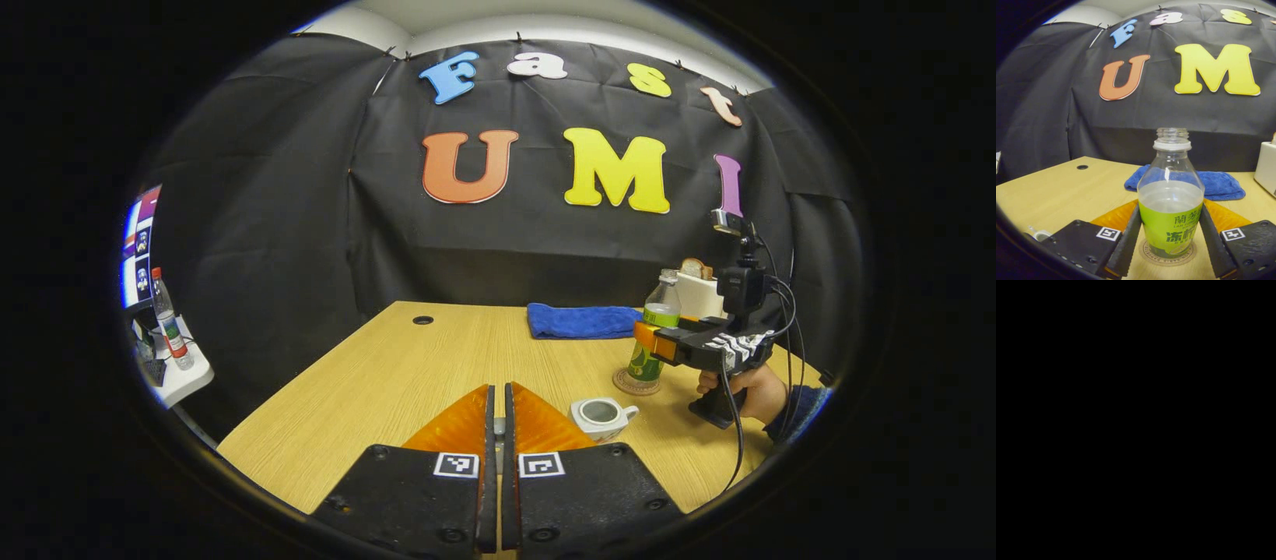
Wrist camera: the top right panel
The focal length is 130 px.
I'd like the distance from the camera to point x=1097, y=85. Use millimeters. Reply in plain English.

Point x=1097, y=85 is at a depth of 741 mm.

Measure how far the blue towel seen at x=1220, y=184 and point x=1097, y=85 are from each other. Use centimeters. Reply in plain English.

The blue towel seen at x=1220, y=184 and point x=1097, y=85 are 85 cm apart.

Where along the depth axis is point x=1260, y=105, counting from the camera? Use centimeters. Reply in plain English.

Looking through the camera, point x=1260, y=105 is about 31 cm away.

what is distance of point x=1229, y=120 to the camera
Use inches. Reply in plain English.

Looking through the camera, point x=1229, y=120 is about 15 in away.

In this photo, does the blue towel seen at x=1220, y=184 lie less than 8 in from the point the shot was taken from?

nope

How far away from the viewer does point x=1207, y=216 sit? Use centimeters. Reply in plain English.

The distance from the camera to point x=1207, y=216 is 8 cm.

